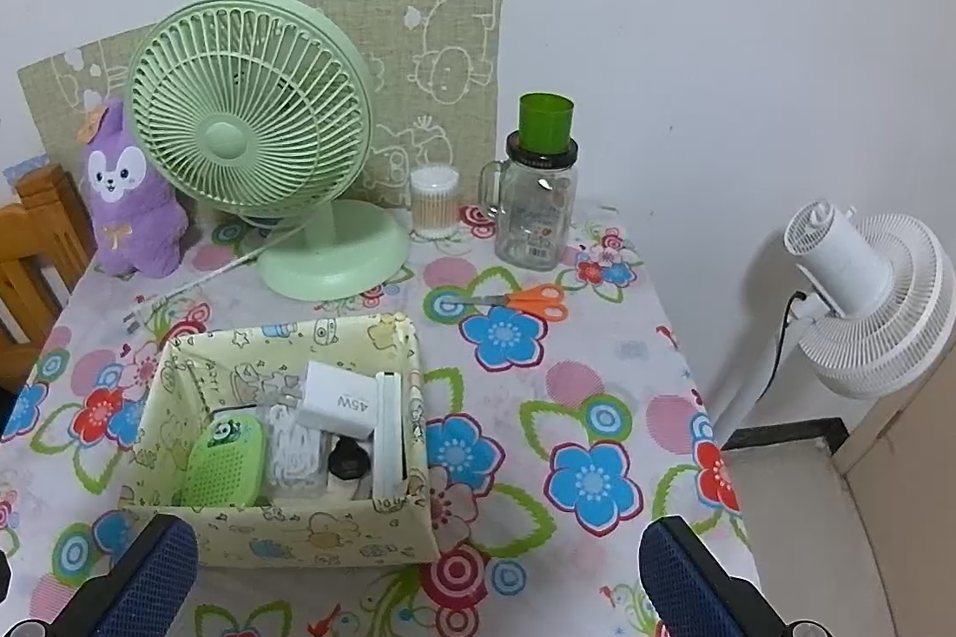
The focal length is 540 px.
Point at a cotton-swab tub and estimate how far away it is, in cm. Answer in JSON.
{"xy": [435, 200], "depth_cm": 57.6}
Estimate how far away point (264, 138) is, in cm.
36.7
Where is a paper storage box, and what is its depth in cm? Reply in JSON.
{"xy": [283, 539], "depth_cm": 31.1}
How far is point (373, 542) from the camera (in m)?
0.319
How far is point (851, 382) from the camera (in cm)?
54.6
